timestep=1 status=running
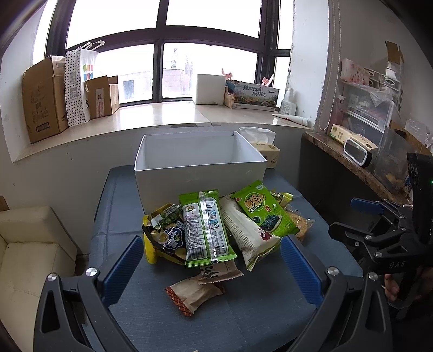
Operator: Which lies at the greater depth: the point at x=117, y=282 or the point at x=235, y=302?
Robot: the point at x=235, y=302
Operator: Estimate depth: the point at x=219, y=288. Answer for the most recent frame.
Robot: Around 23.6 cm.
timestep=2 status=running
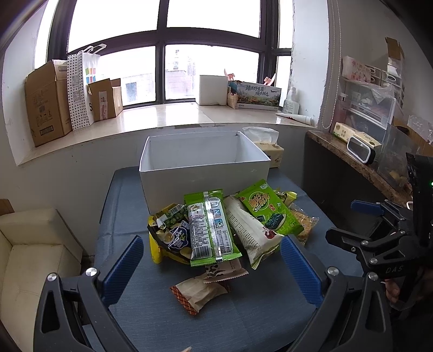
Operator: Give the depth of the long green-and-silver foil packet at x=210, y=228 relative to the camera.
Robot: 27.2 cm.
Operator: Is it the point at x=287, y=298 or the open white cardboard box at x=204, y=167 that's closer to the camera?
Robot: Pretty sure it's the point at x=287, y=298.
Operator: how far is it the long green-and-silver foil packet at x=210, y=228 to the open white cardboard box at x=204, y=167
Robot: Approximately 12.4 cm.
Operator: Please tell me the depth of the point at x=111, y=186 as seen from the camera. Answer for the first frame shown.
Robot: About 43.3 cm from the camera.
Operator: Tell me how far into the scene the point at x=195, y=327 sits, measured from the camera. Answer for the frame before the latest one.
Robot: It's roughly 18.5 cm from the lens.
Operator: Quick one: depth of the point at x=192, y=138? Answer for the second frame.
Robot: Depth: 49.3 cm.
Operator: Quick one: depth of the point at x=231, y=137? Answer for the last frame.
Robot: I'd estimate 52.2 cm.
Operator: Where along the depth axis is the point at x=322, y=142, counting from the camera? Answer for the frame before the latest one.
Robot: I'd say 59.6 cm.
